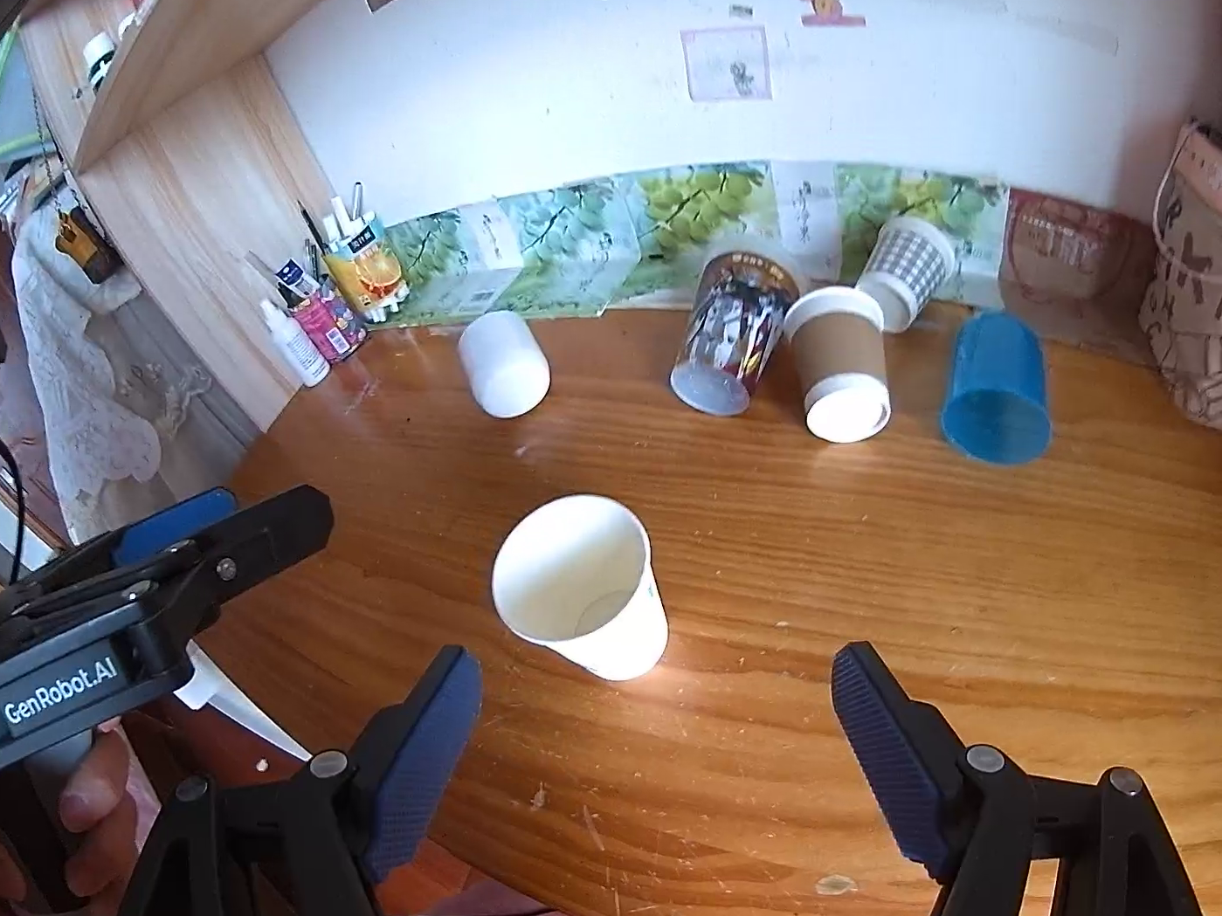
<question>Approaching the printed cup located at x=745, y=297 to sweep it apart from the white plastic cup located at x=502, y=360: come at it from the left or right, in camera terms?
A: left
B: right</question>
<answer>A</answer>
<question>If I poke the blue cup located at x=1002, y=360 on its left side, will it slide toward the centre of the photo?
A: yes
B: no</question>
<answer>B</answer>
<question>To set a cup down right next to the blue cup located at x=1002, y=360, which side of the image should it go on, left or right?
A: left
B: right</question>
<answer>B</answer>
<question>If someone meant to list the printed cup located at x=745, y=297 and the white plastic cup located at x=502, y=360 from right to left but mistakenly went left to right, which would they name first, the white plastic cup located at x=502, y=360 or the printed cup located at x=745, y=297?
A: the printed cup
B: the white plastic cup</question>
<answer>B</answer>
